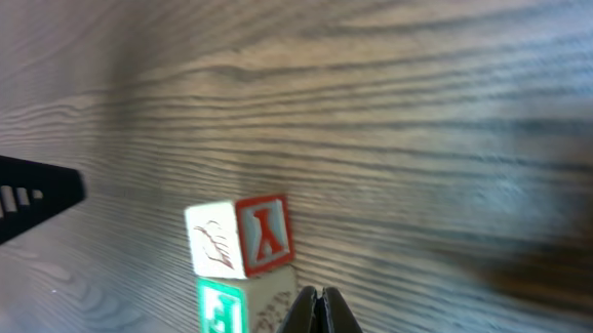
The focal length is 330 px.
Operator: Please estimate the real-world length of the pale block at [237, 230], taking its longest visible dimension.
[a] 80 mm
[b] 22 mm
[c] 42 mm
[d] 152 mm
Robot: c
Operator: Grasp planning: width of the pale block at [237, 230]?
Robot: 29 mm
Operator: The pale block at [237, 230] is how far from the camera?
[a] 786 mm
[b] 227 mm
[c] 422 mm
[d] 122 mm
Robot: d
